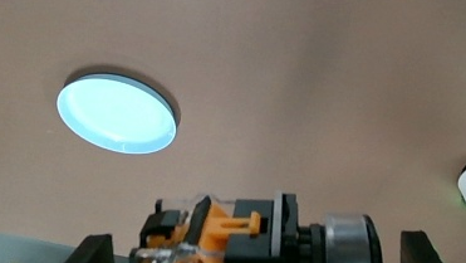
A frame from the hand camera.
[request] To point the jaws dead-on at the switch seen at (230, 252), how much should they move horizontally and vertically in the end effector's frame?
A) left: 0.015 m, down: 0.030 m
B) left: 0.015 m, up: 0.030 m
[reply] A)
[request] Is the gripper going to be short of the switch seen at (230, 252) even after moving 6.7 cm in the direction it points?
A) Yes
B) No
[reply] B)
